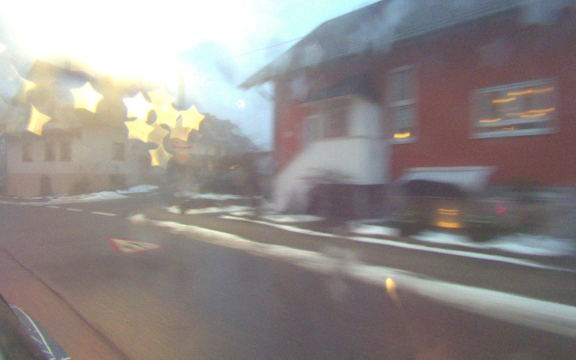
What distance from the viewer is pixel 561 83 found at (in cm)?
702

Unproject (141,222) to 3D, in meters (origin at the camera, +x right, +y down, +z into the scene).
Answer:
(-4.67, 1.32, 10.06)

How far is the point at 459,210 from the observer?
845 centimetres

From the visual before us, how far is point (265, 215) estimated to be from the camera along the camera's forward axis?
9744 millimetres

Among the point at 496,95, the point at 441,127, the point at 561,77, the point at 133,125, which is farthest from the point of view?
the point at 133,125

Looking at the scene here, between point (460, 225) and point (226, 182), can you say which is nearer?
point (460, 225)

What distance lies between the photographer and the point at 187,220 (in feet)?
32.6

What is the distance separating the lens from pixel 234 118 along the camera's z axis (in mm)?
13039

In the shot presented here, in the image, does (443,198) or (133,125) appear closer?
(443,198)

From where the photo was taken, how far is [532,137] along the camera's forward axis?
24.2 feet

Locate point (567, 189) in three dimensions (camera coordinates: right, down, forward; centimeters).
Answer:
(626, 21, 703)

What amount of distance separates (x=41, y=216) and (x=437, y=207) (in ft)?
48.4

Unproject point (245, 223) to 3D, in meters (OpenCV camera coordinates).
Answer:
(-1.29, 1.28, 9.54)

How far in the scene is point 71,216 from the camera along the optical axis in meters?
12.4

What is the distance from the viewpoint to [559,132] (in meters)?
7.08

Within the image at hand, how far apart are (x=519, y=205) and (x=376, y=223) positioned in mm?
2944

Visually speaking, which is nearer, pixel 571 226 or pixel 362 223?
pixel 571 226

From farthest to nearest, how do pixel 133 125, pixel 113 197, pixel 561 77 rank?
pixel 133 125 → pixel 113 197 → pixel 561 77

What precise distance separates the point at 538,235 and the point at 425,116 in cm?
427

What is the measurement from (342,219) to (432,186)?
8.67 feet

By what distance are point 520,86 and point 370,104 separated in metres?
3.58

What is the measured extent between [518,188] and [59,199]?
2348 centimetres

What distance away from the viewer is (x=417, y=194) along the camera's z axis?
7374 mm
